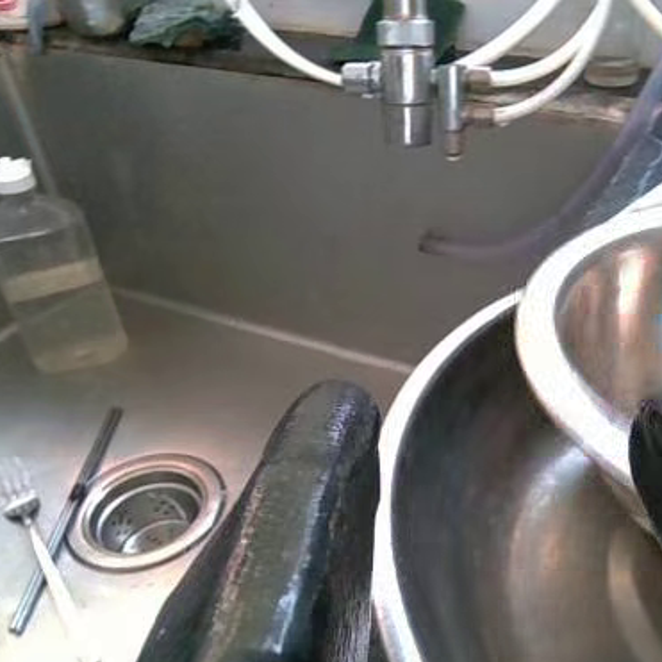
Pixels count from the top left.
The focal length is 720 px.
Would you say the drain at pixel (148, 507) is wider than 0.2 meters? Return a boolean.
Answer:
False
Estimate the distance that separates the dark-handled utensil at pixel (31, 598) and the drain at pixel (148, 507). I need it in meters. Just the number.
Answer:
0.088
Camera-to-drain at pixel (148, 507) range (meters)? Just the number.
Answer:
0.483
